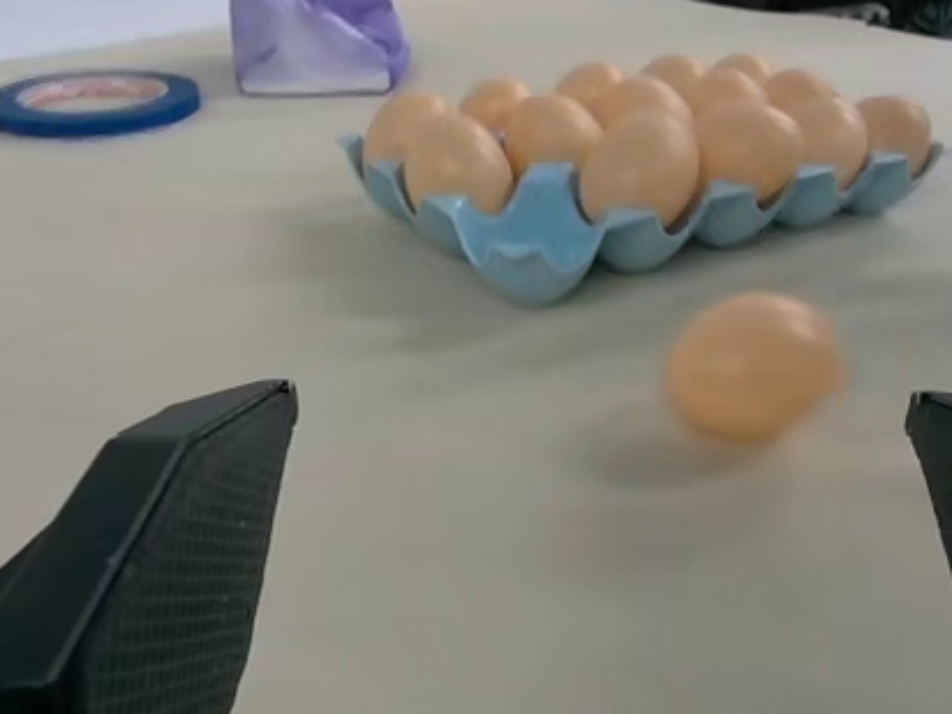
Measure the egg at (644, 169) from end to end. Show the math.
Physical span ≈ 4.3 cm
Opposite edges: (581, 169), (698, 169)
Apparent span = 698 − 581 = 117 px
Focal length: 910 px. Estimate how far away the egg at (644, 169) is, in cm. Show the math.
Depth = focal length × physical span ÷ apparent span = 910 × 4.3 ÷ 117 = 33.4 cm
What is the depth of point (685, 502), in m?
0.210
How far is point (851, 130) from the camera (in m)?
0.356
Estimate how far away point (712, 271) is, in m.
0.331
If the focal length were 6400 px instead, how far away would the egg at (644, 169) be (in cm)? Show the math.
Depth = focal length × physical span ÷ apparent span = 6400 × 4.3 ÷ 117 = 235.2 cm
